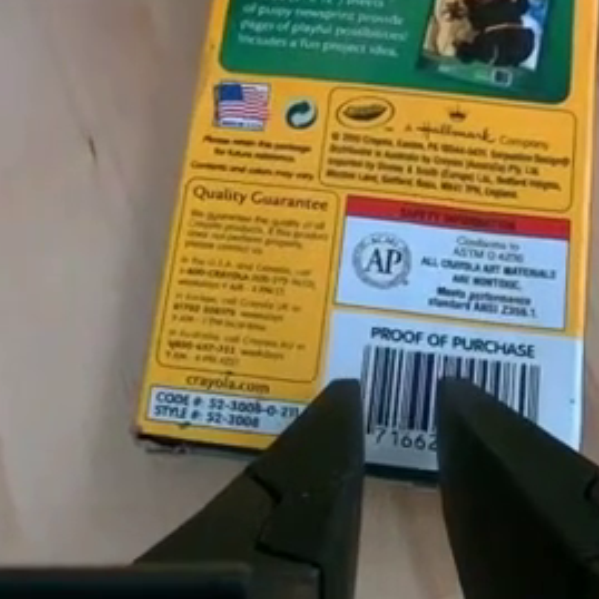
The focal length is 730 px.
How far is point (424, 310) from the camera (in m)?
0.125
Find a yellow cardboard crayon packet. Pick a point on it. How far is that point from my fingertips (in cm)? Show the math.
Where the fingertips would meet: at (418, 425), depth ≈ 10.9 cm
Yellow cardboard crayon packet: at (379, 259), depth ≈ 12.7 cm
Ahead = object depth - fingertip depth = 12.7 - 10.9 = 1.8 cm
Right of the fingertips ≈ -0.5 cm
Down from the fingertips ≈ -2.6 cm
Total distance = √(ahead² + right² + down²) = √(1.8² + (-0.5)² + (-2.6)²) = 3.2 cm
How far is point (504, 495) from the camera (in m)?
0.077
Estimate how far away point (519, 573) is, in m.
0.074
